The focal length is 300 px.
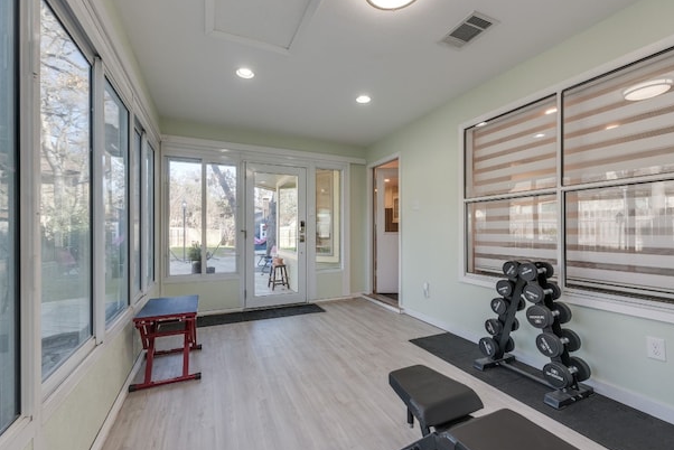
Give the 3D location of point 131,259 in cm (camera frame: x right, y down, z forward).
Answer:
(-170, 28, 253)

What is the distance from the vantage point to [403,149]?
434 centimetres

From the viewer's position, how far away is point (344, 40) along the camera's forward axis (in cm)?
238

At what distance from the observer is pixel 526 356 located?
105 inches

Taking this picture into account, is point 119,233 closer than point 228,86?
Yes

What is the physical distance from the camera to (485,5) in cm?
202

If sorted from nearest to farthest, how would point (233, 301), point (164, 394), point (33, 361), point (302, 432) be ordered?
point (33, 361) → point (302, 432) → point (164, 394) → point (233, 301)

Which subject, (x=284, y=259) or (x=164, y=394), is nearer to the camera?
(x=164, y=394)

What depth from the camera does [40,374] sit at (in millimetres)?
1119

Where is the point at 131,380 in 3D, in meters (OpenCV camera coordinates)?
(-1.61, 1.21, 2.37)

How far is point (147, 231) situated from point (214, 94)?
5.43 ft

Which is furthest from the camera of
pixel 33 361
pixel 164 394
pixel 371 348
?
pixel 371 348

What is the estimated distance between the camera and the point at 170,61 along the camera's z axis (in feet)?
8.79

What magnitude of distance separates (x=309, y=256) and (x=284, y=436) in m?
3.22

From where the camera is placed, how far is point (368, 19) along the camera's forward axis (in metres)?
2.14

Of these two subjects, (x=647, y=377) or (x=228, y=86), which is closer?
(x=647, y=377)

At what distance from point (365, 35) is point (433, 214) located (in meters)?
2.19

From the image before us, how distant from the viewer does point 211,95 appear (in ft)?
11.1

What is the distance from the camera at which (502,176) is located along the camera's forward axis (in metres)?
3.02

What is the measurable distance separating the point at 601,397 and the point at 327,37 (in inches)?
129

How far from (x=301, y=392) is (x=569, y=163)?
107 inches

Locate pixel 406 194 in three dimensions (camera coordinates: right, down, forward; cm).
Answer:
(98, -43, 427)

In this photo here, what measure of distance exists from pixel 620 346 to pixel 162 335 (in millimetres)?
3321
